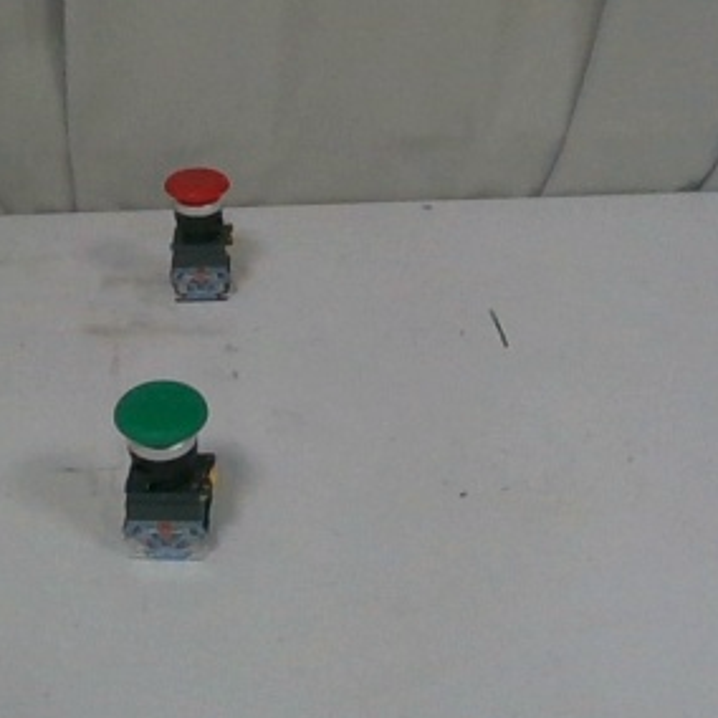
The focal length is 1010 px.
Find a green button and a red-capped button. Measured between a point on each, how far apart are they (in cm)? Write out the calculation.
Green button: pixel (158, 413), depth ≈ 41.6 cm
Red-capped button: pixel (193, 185), depth ≈ 58.9 cm
Gap in the image plane ≈ 10.9 cm
Depth gap = 58.9 − 41.6 = 17.3 cm
Total distance = √(gap in the image plane² + depth gap²) = √(10.9² + 17.3²) = 20.4 cm
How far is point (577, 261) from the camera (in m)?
0.647
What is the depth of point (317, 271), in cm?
64.6
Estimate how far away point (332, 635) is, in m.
0.406
